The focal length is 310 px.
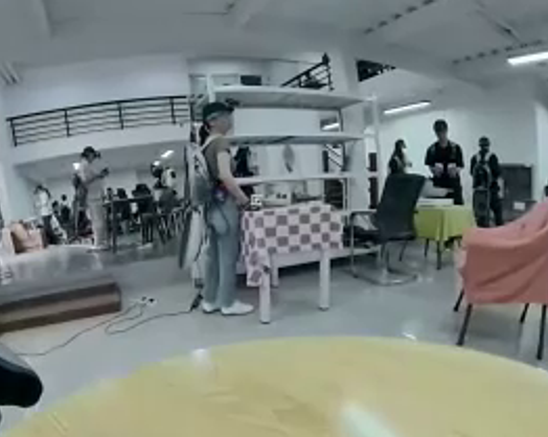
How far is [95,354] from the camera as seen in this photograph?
164.5cm

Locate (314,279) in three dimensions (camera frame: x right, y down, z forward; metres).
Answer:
(0.419, 0.590, 3.251)

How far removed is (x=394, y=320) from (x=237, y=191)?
138.9 cm

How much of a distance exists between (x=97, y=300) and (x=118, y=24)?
2.867 metres

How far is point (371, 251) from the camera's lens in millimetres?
4015

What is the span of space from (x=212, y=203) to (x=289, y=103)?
1.927 metres

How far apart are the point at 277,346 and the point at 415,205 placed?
120.45 inches

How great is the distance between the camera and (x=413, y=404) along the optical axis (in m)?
0.237

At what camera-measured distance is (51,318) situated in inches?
83.32

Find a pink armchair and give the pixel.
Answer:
(521,251)

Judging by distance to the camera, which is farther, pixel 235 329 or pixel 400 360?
pixel 235 329

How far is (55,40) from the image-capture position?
2.646 m

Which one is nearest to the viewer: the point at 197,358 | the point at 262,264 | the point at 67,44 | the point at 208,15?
the point at 197,358

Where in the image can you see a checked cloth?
[298,239]

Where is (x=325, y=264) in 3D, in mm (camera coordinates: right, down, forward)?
(376, 323, 2383)

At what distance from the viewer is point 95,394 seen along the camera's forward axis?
0.221 metres

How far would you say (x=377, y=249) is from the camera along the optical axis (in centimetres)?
403.5

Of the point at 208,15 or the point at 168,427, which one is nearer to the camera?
the point at 168,427

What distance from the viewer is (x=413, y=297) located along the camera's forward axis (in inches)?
104.59
